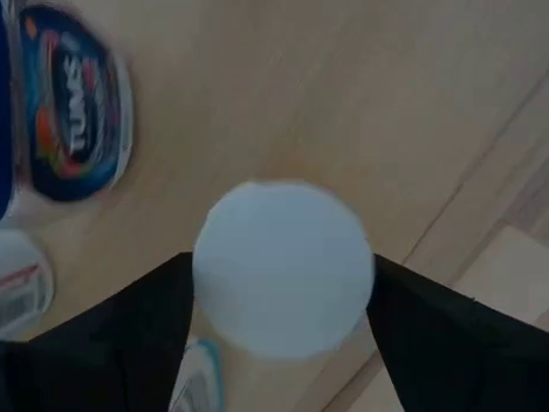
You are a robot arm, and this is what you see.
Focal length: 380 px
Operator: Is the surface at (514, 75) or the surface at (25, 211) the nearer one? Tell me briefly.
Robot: The surface at (25, 211) is closer.
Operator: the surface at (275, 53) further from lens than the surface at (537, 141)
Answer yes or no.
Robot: no
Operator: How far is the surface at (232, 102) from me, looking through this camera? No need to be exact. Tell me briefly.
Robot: Somewhere near 15cm.
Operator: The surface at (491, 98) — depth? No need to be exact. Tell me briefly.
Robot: Close to 15cm.
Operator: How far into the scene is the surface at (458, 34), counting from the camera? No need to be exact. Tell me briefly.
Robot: Estimated at 14cm.
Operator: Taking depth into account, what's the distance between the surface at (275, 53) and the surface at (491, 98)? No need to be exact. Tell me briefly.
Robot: ~8cm
